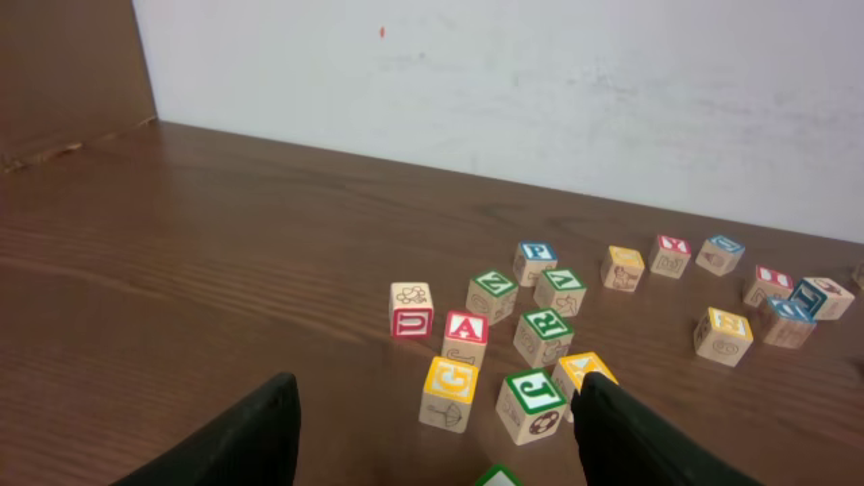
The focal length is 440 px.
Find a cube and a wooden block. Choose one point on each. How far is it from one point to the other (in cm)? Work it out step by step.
Cube: at (544, 332), depth ≈ 31.4 cm
Wooden block: at (721, 335), depth ≈ 33.9 cm
Gap in the image plane ≈ 14.5 cm
Depth gap = 33.9 − 31.4 = 2.5 cm
Distance = √(gap in the image plane² + depth gap²) = √(14.5² + 2.5²) = 14.7 cm
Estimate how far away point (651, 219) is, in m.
0.56
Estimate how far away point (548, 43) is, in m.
0.52
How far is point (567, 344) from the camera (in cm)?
32.1
